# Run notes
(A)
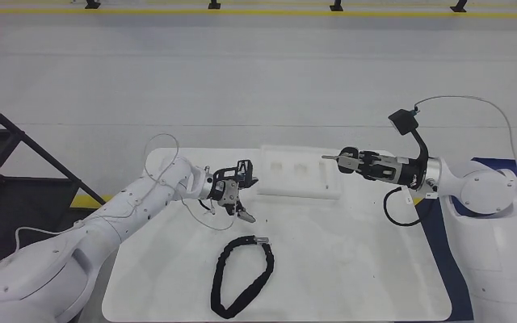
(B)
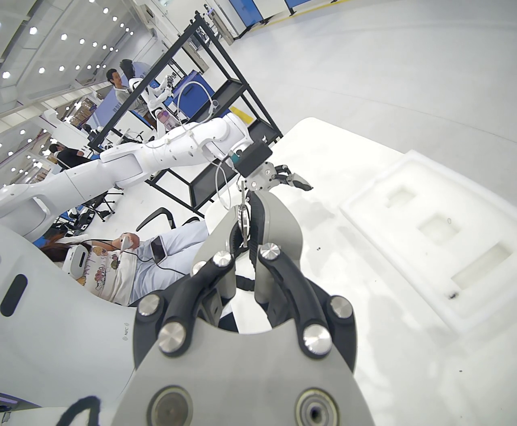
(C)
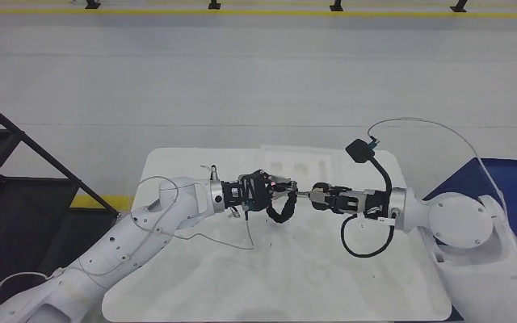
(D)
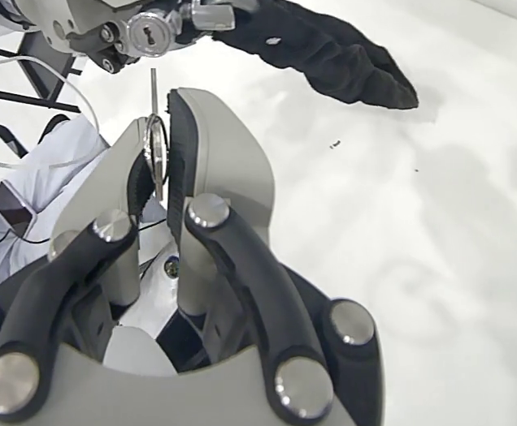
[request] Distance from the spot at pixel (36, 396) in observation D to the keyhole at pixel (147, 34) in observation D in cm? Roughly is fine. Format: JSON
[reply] {"value_cm": 12}
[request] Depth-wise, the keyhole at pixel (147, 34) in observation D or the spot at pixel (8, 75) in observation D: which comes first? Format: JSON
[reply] {"value": "keyhole at pixel (147, 34) in observation D"}
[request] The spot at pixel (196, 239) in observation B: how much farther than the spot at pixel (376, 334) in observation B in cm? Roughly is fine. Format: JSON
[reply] {"value_cm": 61}
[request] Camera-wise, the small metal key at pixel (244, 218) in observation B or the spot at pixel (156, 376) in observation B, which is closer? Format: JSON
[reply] {"value": "spot at pixel (156, 376) in observation B"}
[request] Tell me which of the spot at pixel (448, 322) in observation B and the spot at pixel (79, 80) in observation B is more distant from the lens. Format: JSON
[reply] {"value": "spot at pixel (79, 80) in observation B"}
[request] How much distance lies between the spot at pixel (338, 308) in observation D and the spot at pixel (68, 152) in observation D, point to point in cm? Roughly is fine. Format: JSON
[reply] {"value_cm": 86}
